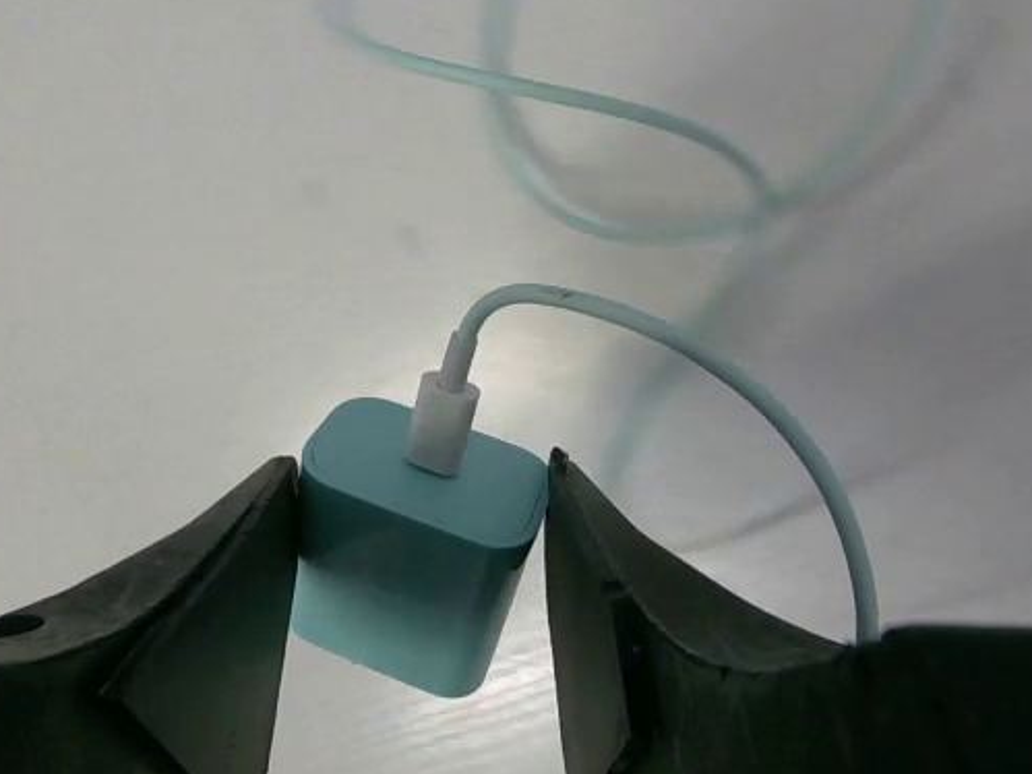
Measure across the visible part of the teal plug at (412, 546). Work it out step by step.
Actual size ≈ 3.8 cm
Edges: (303, 507), (515, 584)
Size in pixels = √((515 − 303)² + (584 − 507)²) = 226 px
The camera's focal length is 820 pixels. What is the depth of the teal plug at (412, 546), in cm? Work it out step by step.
Distance = focal length × actual size ÷ size in pixels = 820 × 3.8 ÷ 226 = 13.8 cm
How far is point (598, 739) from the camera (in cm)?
8.6
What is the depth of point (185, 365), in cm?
28.6
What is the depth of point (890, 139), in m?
0.190
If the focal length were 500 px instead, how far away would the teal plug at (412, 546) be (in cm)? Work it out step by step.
Distance = focal length × actual size ÷ size in pixels = 500 × 3.8 ÷ 226 = 8.4 cm
